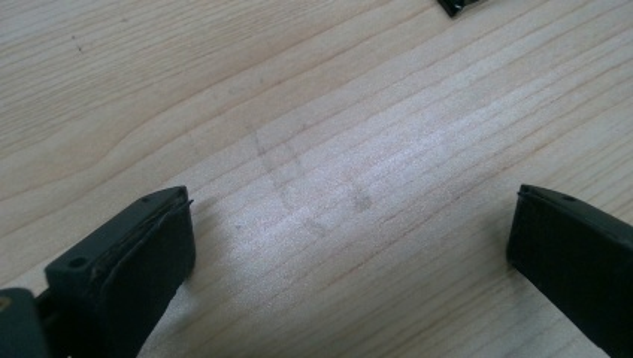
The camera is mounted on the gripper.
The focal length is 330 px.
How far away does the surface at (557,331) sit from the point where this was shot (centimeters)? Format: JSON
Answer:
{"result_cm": 8.6}
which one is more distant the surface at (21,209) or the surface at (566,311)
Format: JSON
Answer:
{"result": "surface at (21,209)"}
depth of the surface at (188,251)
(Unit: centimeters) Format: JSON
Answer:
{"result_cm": 8.4}
